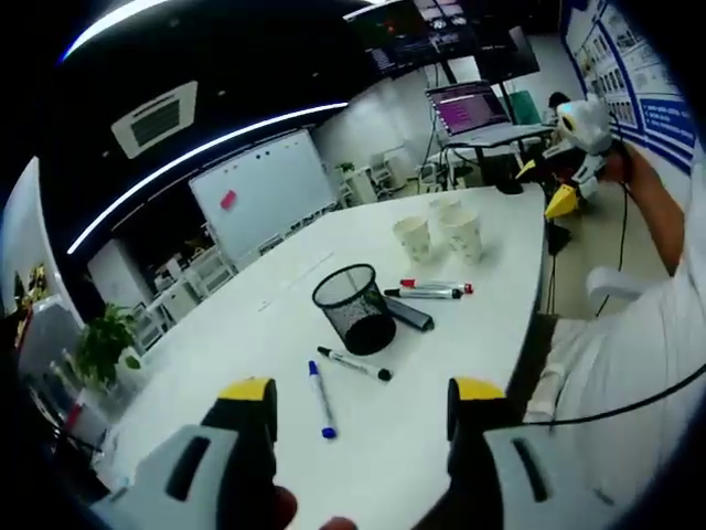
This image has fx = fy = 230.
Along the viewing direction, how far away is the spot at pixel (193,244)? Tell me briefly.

Looks like 4.6m.

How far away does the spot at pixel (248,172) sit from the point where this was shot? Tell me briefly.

Around 1.2m.

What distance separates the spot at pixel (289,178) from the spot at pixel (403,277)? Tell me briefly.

Around 1.3m.

